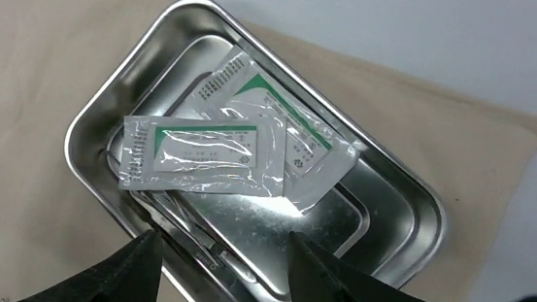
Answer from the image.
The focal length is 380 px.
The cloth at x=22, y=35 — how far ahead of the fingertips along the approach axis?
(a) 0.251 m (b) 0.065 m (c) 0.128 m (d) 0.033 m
(a)
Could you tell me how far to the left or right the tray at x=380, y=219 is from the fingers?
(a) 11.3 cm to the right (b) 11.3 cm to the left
(a)
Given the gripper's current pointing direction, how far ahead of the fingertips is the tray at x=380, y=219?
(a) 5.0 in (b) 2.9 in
(b)
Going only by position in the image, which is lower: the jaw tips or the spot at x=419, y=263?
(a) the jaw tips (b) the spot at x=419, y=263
(b)
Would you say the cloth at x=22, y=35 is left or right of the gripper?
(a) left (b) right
(a)
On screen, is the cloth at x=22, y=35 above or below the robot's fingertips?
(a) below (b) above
(b)
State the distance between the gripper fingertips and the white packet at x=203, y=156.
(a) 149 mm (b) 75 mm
(a)
